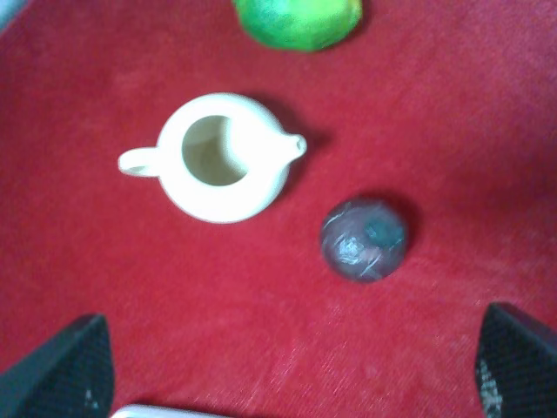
What's the distance to the point at (x=298, y=351) from the camera position, in centimeters? Digits only.

38.3

Camera-to-point at (x=241, y=401) range, in centimeters? Digits only.

38.2

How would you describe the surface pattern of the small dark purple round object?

It looks mottled, with paler, streaky patches over the dark purple.

How far away from the viewer does the point at (x=339, y=290) sit, in centimeters? Digits only.

38.5

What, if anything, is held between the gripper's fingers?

Nothing

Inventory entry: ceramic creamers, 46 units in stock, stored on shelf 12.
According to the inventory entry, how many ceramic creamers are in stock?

There are 46 units of ceramic creamers in stock.

Along the viewing direction, how far away is the ball at (x=365, y=239), in centimeters? Digits only.

33.8

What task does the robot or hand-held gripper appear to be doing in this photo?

It seems to be moving in to pick up an item from a tabletop.

